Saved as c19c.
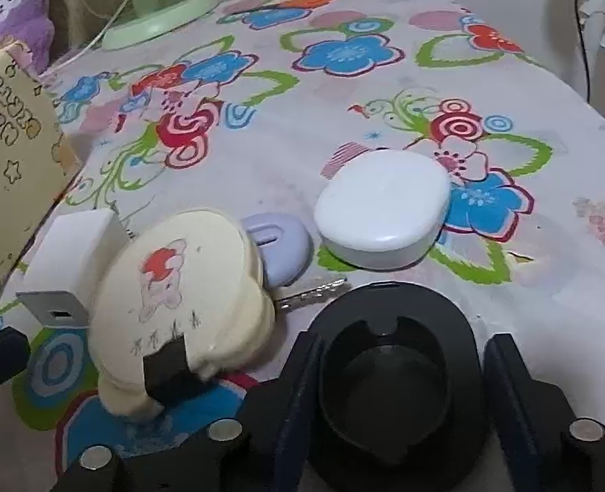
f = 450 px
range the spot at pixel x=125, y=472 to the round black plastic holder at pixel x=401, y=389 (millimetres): 75
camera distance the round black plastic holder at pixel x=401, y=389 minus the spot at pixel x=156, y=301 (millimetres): -30
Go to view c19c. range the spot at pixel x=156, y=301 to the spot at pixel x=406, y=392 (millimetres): 86
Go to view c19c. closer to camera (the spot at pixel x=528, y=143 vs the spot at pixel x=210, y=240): spot at pixel x=210, y=240
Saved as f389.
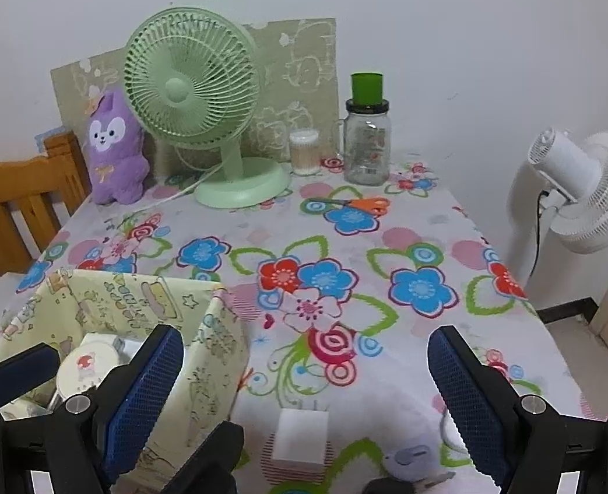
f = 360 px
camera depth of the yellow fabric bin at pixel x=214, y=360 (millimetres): 248
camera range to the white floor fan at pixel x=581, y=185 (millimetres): 561
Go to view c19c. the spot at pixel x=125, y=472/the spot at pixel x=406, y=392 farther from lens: spot at pixel x=406, y=392
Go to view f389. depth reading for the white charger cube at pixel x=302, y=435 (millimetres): 242
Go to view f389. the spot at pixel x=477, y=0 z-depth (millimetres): 522
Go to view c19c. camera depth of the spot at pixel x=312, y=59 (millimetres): 306
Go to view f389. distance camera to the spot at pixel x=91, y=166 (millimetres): 592
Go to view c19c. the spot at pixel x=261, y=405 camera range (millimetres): 91
